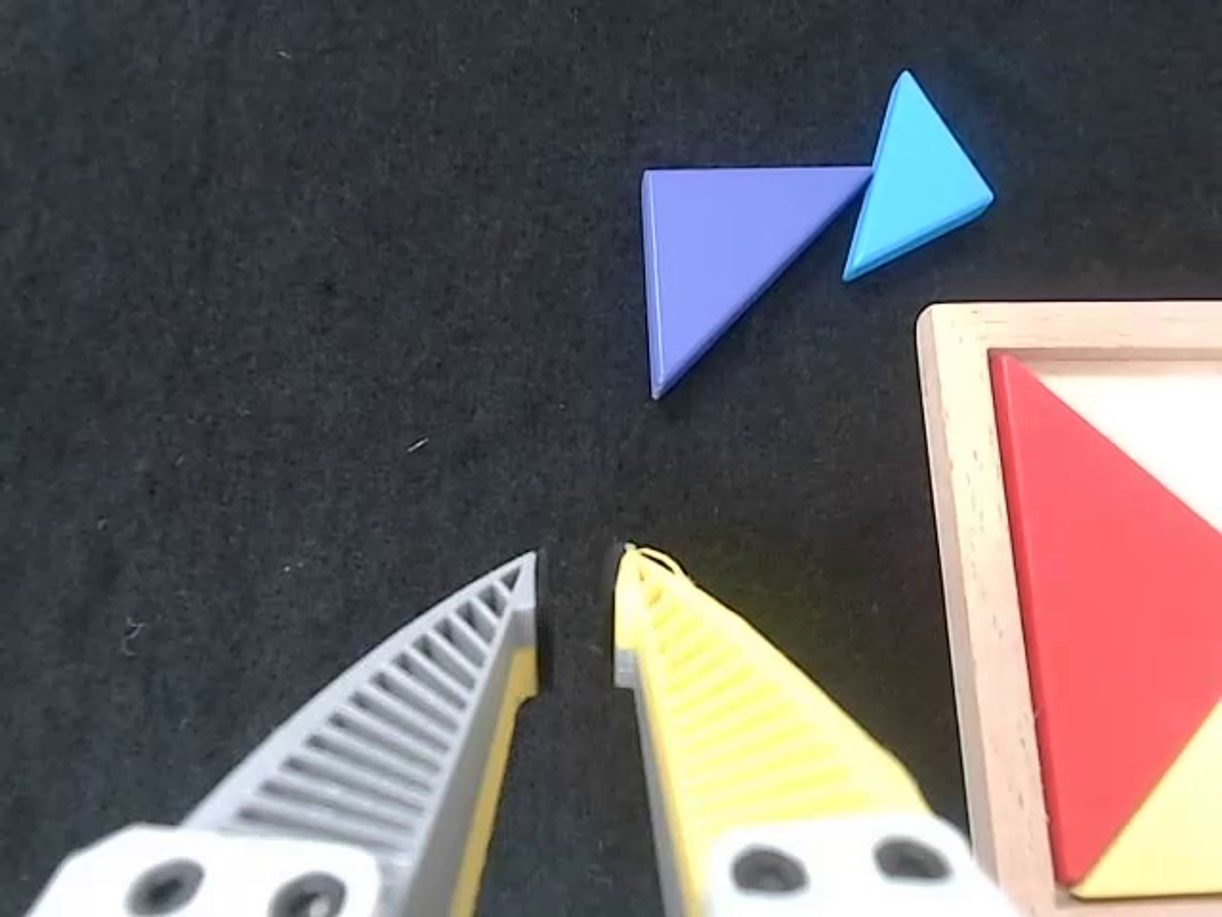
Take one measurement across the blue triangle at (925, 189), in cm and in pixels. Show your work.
Physical size ≈ 2.4 cm
Edge pixels: (872, 175), (988, 206)
Size in the image = √((988 - 872)² + (206 - 175)²) = 120 px
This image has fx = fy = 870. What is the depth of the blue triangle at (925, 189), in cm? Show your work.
Depth = focal length · physical size / size in the image = 870 · 2.4 / 120 = 17.4 cm
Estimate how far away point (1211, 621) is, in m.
0.160
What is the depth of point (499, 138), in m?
0.188
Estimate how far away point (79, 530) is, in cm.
16.8
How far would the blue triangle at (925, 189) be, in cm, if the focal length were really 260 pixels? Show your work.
Depth = focal length · physical size / size in the image = 260 · 2.4 / 120 = 5.2 cm
